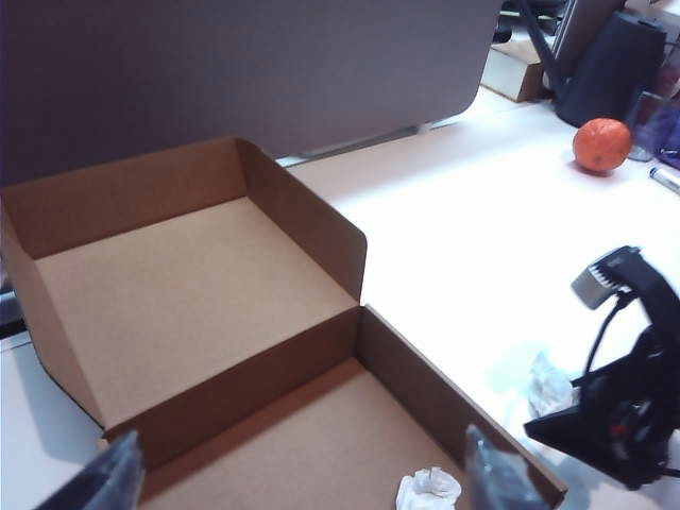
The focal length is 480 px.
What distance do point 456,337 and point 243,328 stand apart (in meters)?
0.200

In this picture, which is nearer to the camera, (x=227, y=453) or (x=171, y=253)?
(x=227, y=453)

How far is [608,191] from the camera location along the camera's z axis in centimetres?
67.9

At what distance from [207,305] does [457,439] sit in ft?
0.672

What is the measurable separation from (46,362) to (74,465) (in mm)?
104

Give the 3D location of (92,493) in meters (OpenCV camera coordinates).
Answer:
(-0.041, 0.038, 0.078)

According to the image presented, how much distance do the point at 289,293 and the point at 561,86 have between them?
0.681 metres

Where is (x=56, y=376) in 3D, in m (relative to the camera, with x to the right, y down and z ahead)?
(-0.158, 0.065, 0.263)

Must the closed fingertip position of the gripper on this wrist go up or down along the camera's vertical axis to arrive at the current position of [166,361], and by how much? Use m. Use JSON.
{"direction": "down", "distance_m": 0.032}

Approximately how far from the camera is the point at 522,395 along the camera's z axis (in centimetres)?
40.0

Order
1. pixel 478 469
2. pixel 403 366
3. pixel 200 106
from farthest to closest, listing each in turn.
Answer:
pixel 200 106 > pixel 403 366 > pixel 478 469

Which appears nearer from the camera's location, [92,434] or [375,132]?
[92,434]

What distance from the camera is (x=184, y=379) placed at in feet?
1.020

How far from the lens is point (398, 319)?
45.4cm

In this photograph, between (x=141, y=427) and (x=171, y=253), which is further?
(x=171, y=253)

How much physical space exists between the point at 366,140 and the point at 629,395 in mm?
528

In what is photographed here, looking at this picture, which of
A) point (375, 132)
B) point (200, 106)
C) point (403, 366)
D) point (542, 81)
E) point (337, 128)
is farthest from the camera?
point (542, 81)

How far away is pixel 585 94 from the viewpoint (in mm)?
799

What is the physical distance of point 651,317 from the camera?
0.931 ft

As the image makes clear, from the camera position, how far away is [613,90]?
766 millimetres

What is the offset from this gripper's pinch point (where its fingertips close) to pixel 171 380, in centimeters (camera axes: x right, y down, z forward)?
(-10.4, 4.2, 21.4)

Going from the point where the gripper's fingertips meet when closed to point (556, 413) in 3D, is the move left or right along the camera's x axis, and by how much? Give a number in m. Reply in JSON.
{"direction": "right", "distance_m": 0.145}

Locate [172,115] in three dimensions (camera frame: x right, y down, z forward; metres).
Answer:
(-0.181, -0.145, 0.497)

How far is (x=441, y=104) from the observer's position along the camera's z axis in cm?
74.0

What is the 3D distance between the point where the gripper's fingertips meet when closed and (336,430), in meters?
0.278

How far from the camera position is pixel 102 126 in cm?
46.4

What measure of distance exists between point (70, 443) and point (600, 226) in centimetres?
60.1
